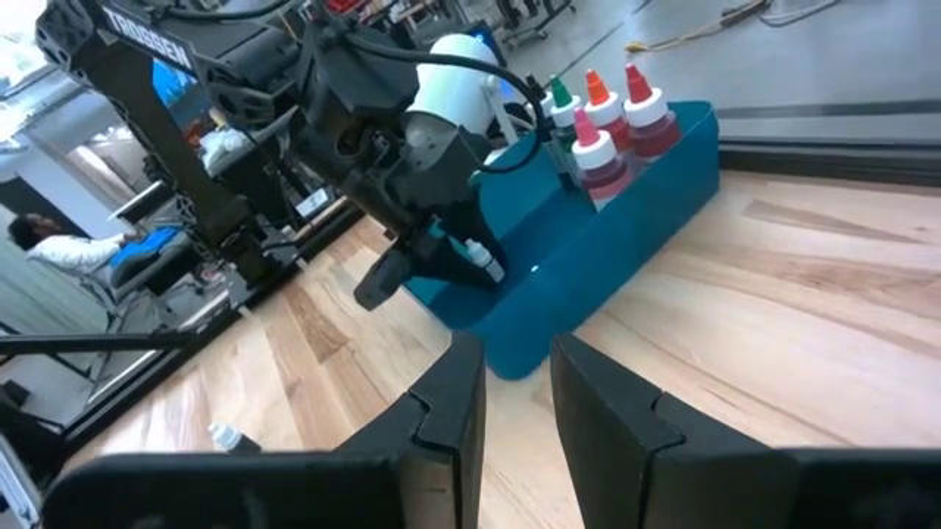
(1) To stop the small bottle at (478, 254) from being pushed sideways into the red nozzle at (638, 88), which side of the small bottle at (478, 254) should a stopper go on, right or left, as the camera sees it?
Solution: right
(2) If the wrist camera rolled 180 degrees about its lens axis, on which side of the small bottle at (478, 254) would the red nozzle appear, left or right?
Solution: left
